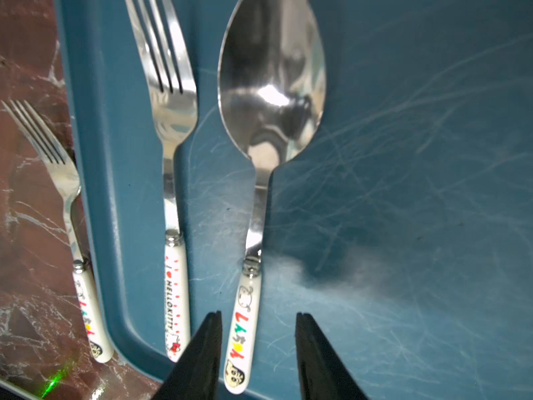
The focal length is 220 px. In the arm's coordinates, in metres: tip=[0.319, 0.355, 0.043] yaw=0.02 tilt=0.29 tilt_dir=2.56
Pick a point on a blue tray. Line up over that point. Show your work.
Blue tray: at (423, 232)
Where the gripper would land: (268, 290)
Error right in the picture ≈ 0.062 m
Error up in the picture ≈ 0.039 m
Picture right, in the arm's axes = (cos(yaw), sin(yaw)) = (cos(0.02), sin(0.02)) = (1.000, 0.020)
Picture up, in the arm's axes = (-sin(yaw), cos(yaw)) = (-0.020, 1.000)
Move = error right · picture right + error up · picture up = 0.062 · (1.000, 0.020) + 0.039 · (-0.020, 1.000) = (0.061, 0.040) m
Target = tip + move = (0.319, 0.355) + (0.061, 0.040) = (0.380, 0.395) m
Distance to move = √(0.061² + 0.040²) = 0.073 m
Lined up to begin with (within 0.02 m)? 0.073 ≥ 0.02, so no
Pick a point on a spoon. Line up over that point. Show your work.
Spoon: at (272, 54)
Where the gripper would land: (268, 290)
Error right in the picture ≈ 0.002 m
Error up in the picture ≈ 0.097 m
Picture right, in the arm's axes = (cos(yaw), sin(yaw)) = (cos(0.02), sin(0.02)) = (1.000, 0.020)
Picture up, in the arm's axes = (-sin(yaw), cos(yaw)) = (-0.020, 1.000)
Move = error right · picture right + error up · picture up = 0.002 · (1.000, 0.020) + 0.097 · (-0.020, 1.000) = (0.000, 0.097) m
Target = tip + move = (0.319, 0.355) + (0.000, 0.097) = (0.319, 0.452) m
Distance to move = √(0.000² + 0.097²) = 0.097 m
Lined up to begin with (within 0.02 m)? 0.097 ≥ 0.02, so no
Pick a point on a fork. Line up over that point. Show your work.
Fork: at (57, 160)
Where the gripper would land: (268, 290)
Error right in the picture ≈ -0.128 m
Error up in the picture ≈ 0.057 m
Picture right, in the arm's axes = (cos(yaw), sin(yaw)) = (cos(0.02), sin(0.02)) = (1.000, 0.020)
Picture up, in the arm's axes = (-sin(yaw), cos(yaw)) = (-0.020, 1.000)
Move = error right · picture right + error up · picture up = -0.128 · (1.000, 0.020) + 0.057 · (-0.020, 1.000) = (-0.129, 0.054) m
Target = tip + move = (0.319, 0.355) + (-0.129, 0.054) = (0.190, 0.409) m
Distance to move = √((-0.129)² + 0.054²) = 0.140 m
Lined up to begin with (within 0.02 m)? 0.140 ≥ 0.02, so no
